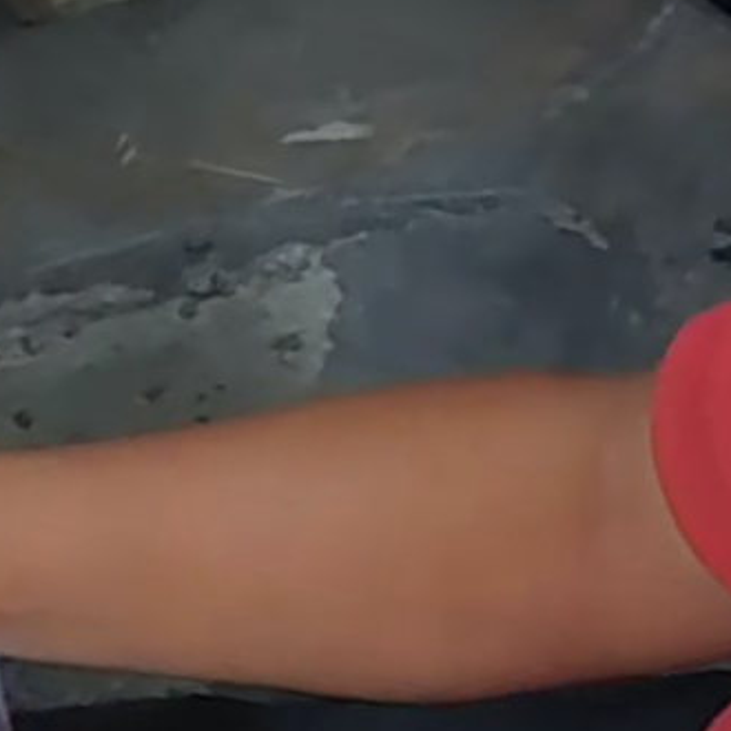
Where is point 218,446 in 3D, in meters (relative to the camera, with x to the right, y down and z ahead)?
(-0.043, 0.023, 0.427)

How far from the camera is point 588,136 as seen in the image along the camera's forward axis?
5.066 ft

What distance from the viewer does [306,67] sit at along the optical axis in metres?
1.636

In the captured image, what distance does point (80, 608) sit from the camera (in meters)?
0.410

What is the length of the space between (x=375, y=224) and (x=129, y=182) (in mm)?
275

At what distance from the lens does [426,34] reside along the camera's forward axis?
5.426ft

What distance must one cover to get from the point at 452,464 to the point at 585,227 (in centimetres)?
109.2

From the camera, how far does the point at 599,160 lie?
152.6 cm

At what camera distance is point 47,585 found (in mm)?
405

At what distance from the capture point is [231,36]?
164.2 cm

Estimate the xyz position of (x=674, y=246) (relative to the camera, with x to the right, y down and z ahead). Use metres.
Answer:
(0.318, -0.122, 1.453)

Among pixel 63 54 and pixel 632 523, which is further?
pixel 63 54

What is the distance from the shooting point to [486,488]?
42.8 cm

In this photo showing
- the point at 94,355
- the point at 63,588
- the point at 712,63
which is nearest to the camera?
the point at 63,588

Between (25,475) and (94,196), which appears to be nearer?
(25,475)

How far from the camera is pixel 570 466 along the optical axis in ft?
1.416

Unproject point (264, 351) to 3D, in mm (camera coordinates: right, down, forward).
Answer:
(-98, -15, 1421)

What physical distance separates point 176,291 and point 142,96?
0.276 m

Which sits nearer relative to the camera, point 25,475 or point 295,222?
point 25,475

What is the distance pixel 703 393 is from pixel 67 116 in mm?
1306

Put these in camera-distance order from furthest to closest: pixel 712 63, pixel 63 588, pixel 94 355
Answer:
pixel 712 63
pixel 94 355
pixel 63 588

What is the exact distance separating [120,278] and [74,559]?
107.6cm

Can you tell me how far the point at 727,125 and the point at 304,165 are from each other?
1.534 ft
